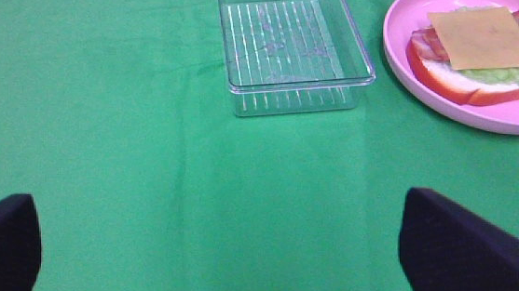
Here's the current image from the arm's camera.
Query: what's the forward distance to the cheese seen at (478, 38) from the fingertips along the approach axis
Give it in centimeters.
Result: About 35.6 cm.
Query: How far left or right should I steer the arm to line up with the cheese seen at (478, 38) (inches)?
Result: That's 10.5 in to the right.
